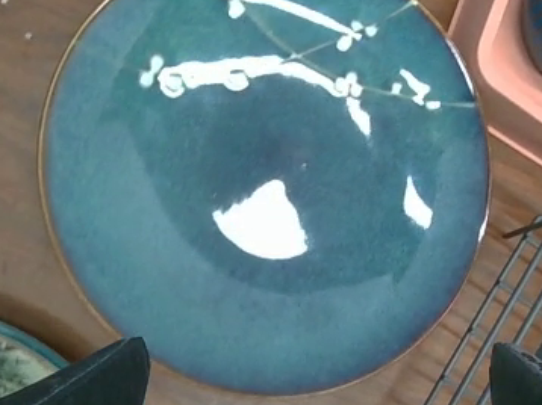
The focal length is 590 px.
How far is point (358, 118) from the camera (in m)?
0.304
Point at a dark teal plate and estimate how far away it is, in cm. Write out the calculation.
Pixel: (267, 176)
Opposite edges: (78, 36), (454, 296)
Size in the image = √((454 - 78)² + (296 - 36)²) = 457 px
Physical size ≈ 21.2 cm
Depth = focal length × physical size / size in the image = 590 × 21.2 / 457 = 27.4 cm
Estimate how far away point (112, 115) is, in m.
0.257
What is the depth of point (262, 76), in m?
0.286
